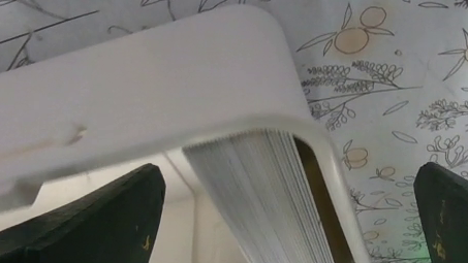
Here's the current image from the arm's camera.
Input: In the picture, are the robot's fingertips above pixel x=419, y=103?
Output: No.
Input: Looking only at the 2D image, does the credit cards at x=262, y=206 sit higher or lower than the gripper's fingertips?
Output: The credit cards at x=262, y=206 is lower in the 2D image.
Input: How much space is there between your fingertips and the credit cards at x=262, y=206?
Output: Looks like 1.3 in.
